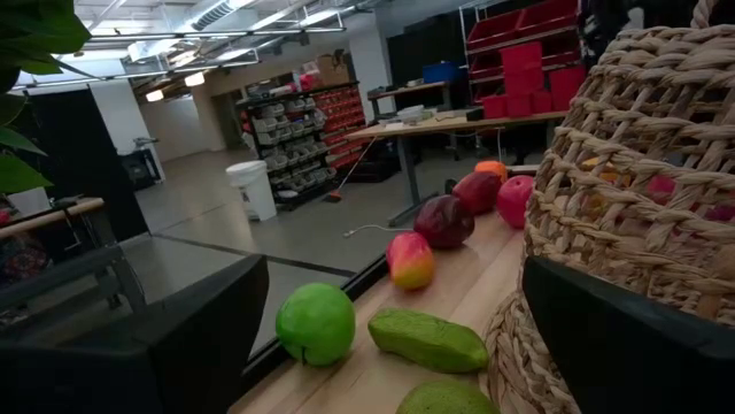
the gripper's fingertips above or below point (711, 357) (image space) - Above.
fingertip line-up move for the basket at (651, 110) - Right by 0.134m, then up by 0.039m.
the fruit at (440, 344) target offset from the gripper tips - Right by 0.051m, then down by 0.167m, then forward by 0.171m.
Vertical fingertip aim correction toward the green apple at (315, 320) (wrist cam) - Down.
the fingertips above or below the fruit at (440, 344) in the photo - Above.
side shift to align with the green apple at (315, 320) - Left by 0.065m.
